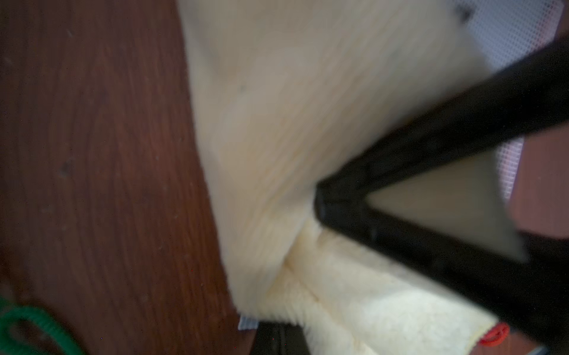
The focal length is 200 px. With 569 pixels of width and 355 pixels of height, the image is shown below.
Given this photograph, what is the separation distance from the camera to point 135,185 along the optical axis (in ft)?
0.248

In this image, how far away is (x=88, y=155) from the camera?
0.230 ft

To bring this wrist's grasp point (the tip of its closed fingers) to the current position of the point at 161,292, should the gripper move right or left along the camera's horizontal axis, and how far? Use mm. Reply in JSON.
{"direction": "left", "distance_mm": 49}

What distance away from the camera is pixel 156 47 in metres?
0.074

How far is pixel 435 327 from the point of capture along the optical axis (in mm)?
83

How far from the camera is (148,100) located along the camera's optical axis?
0.075m

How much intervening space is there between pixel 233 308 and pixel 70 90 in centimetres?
10.1

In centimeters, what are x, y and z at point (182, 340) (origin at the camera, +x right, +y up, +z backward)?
(-4.3, -6.5, -8.6)

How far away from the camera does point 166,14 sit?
0.074 metres

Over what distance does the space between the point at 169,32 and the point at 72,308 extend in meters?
0.102

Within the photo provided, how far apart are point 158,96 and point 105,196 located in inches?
1.56

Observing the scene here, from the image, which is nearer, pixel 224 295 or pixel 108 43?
pixel 108 43

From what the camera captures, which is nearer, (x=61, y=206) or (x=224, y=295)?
(x=61, y=206)

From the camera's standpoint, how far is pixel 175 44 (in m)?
0.076

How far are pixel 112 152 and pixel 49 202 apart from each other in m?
0.025

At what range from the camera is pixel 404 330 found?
82 mm

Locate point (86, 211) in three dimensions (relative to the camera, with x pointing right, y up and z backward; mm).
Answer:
(-70, -11, -71)

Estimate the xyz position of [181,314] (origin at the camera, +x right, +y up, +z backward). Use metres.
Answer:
(-0.042, -0.054, -0.084)

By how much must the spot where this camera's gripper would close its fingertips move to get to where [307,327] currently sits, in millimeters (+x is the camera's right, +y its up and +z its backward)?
(10, -6, 15)

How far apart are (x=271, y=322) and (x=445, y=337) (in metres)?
0.075

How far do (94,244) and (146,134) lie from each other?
1.65 inches

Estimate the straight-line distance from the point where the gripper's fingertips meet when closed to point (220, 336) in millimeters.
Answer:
33

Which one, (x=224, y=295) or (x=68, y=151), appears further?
(x=224, y=295)

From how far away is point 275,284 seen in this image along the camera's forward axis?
80 millimetres
